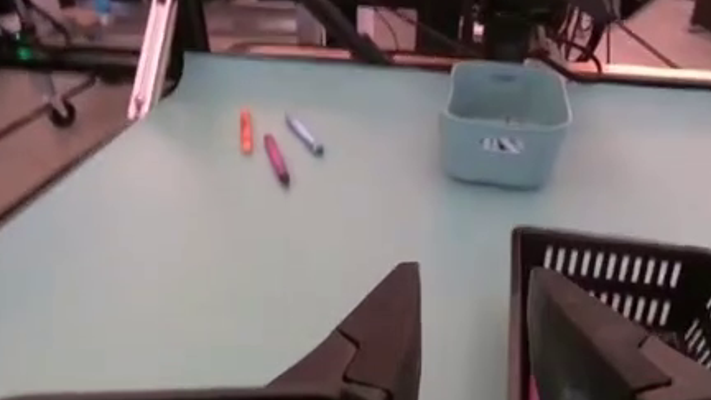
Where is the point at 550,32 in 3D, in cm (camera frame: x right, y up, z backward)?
(21.7, 18.7, -57.2)

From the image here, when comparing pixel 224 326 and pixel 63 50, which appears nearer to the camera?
pixel 224 326

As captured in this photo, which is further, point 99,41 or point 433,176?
point 99,41

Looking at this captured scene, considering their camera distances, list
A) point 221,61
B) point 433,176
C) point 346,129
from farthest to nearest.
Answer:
point 221,61, point 346,129, point 433,176

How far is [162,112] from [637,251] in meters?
0.465

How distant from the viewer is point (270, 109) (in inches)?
22.24

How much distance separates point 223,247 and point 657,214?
321mm

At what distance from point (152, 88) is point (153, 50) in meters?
0.043

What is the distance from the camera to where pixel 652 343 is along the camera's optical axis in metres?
0.067

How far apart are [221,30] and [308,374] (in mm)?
657

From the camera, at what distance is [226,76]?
64.4 cm

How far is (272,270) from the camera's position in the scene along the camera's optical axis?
0.346 meters

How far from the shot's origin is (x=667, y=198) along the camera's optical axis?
15.94 inches

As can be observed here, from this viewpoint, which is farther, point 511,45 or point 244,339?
point 511,45

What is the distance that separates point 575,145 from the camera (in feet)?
1.595

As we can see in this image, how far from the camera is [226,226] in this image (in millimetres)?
390

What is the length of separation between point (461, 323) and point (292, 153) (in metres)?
0.241

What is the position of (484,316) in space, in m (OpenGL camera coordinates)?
(0.076, -0.068, -0.305)

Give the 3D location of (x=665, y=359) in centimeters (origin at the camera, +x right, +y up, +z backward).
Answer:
(3.9, -2.0, -6.2)

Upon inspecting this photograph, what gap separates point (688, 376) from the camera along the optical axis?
58 mm

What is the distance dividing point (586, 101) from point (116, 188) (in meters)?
0.475

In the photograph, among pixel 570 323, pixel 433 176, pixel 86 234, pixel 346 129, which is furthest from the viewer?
pixel 346 129

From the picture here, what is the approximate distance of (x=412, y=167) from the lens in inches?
18.05
